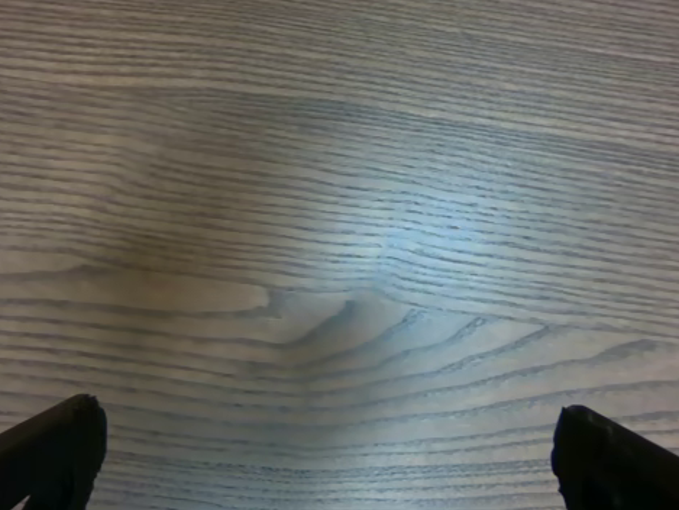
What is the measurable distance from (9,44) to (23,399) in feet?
0.526

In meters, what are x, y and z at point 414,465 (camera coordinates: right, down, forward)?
(0.035, 0.099, 0.220)

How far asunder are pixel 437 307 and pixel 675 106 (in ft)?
0.503

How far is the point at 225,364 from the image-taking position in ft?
0.703

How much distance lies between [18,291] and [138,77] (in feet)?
0.364

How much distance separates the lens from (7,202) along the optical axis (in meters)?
0.208

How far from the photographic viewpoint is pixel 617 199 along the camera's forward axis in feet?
0.747

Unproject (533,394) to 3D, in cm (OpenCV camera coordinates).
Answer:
(9.2, 6.7, 22.4)

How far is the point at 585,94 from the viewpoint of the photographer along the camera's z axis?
0.744 feet

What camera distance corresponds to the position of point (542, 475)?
22.5 centimetres

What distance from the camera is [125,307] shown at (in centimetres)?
21.1

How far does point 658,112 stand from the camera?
0.229 m

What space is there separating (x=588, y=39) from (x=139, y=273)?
23.9 centimetres

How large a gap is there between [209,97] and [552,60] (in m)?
0.164

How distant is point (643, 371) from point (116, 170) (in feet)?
0.876

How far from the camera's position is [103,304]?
0.691 ft

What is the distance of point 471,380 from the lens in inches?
8.75

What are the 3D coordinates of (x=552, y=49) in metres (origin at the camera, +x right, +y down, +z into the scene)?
(0.102, -0.098, 0.226)
